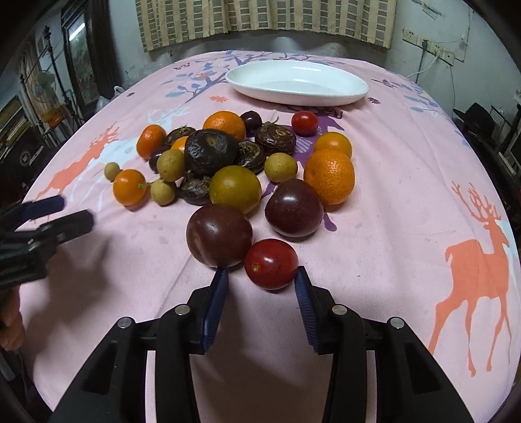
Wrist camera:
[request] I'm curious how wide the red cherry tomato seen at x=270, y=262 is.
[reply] 3.0cm
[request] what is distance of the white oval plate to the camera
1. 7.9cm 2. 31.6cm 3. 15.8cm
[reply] 2
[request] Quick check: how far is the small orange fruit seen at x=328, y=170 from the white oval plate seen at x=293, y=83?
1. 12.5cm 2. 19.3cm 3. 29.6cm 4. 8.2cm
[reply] 3
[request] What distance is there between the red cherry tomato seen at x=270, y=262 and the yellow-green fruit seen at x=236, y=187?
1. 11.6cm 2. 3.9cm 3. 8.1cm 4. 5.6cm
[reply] 4
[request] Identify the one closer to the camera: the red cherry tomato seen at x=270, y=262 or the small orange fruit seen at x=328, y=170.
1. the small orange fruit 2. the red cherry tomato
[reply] 2
